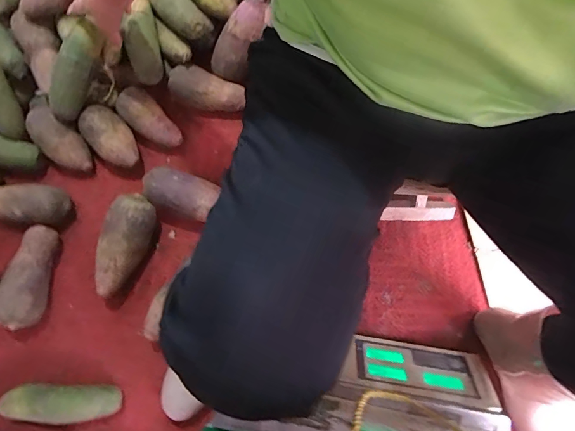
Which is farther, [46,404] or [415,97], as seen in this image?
[46,404]

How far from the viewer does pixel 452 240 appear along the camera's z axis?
66.8cm

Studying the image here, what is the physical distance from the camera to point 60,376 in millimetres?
598

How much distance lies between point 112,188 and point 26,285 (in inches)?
8.56

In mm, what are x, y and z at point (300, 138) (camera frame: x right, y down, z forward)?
(10, -59, 279)

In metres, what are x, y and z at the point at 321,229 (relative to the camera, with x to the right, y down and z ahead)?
(0.023, 0.009, 0.243)

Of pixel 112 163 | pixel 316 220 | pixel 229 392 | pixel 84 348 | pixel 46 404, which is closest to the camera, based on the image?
pixel 229 392

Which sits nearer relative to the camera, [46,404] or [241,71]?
[46,404]

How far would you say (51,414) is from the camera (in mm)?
547

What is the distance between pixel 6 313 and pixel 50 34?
485mm

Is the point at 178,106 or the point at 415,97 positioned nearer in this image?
the point at 415,97

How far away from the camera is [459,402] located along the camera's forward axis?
0.524m

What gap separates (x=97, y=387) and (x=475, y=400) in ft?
1.865

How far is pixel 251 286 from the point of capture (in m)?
0.226

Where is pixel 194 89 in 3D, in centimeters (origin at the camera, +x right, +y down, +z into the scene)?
(-17.2, -23.6, 67.8)

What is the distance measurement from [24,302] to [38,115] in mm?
326

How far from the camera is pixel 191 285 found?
236mm

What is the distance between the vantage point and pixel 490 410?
20.35 inches

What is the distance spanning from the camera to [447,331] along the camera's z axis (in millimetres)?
618

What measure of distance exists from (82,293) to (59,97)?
1.097 ft

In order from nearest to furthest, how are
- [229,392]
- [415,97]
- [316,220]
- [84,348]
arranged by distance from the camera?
1. [229,392]
2. [316,220]
3. [415,97]
4. [84,348]

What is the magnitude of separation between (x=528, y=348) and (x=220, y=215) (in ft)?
1.572

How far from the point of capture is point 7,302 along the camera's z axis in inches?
22.29
